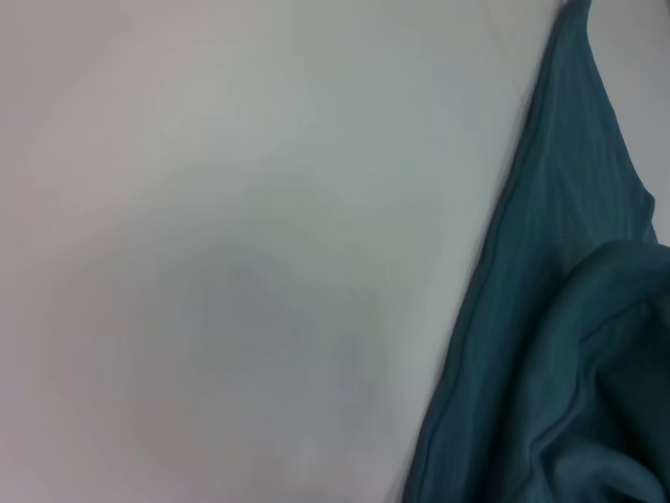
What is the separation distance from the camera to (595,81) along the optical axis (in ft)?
1.457

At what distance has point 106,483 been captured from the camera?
0.122 m

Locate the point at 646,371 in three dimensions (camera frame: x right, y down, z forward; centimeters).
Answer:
(16.0, 5.8, 32.5)

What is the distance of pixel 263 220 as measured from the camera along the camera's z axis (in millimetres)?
167

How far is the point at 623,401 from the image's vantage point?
1.079 ft

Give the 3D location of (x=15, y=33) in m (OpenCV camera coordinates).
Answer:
(-0.059, -0.042, 0.122)

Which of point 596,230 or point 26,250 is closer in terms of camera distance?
point 26,250

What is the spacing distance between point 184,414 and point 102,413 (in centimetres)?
2.0

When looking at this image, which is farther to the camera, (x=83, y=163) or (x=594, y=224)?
(x=594, y=224)

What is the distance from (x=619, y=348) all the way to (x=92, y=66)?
0.294 meters

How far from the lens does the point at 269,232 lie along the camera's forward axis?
0.552 feet

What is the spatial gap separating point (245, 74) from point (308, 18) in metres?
0.039

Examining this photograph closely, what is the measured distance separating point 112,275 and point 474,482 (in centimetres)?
15.8

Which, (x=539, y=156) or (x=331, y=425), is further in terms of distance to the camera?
(x=539, y=156)

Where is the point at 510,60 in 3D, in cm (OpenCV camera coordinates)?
(9.4, -10.0, 33.1)

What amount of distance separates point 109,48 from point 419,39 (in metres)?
0.147

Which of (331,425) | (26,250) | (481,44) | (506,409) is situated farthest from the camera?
(481,44)

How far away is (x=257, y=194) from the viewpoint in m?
0.166

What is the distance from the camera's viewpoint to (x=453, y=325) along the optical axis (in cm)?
24.1

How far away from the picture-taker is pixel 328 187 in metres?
0.192

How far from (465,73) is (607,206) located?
0.201m

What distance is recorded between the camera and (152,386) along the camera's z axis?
0.438ft

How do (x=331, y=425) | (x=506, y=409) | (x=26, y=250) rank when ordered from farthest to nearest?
(x=506, y=409) → (x=331, y=425) → (x=26, y=250)
